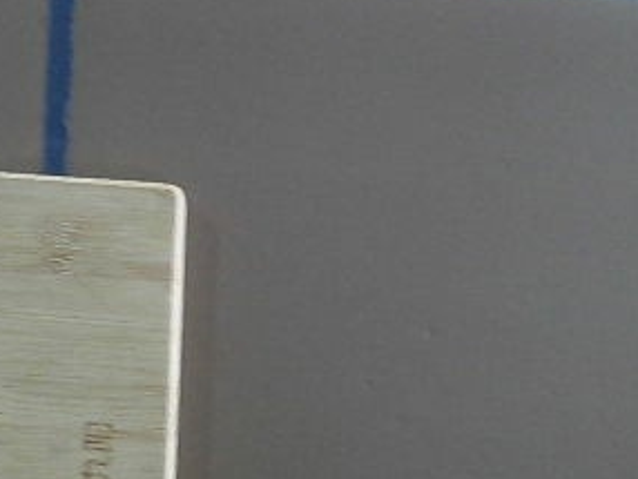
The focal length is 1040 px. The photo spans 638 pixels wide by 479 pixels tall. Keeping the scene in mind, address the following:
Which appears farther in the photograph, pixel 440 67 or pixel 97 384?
pixel 440 67

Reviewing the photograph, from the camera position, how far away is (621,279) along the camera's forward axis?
39.8 cm

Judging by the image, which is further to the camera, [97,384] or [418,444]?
[418,444]

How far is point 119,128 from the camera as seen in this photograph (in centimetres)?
38.2

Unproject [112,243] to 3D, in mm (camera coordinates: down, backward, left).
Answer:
(1, -365, 73)

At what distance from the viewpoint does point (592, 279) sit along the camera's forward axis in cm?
39.7

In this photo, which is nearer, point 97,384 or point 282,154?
point 97,384

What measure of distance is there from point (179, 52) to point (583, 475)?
0.713ft

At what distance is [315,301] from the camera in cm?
38.5

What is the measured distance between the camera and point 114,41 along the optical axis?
38.4 cm

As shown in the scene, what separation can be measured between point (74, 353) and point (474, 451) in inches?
5.95

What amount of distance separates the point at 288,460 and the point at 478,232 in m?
0.110

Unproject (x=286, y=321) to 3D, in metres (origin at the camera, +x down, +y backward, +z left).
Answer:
(0.031, -0.383, 0.012)

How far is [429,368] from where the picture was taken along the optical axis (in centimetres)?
38.7

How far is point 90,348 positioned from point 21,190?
6.1 cm

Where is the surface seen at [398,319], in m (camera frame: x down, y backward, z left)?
(0.030, -0.388, -0.029)

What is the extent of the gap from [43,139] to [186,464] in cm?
13.1

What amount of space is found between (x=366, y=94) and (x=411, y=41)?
0.086ft

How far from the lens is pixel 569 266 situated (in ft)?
1.301

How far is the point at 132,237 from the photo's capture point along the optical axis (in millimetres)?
366

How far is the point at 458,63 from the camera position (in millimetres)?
398
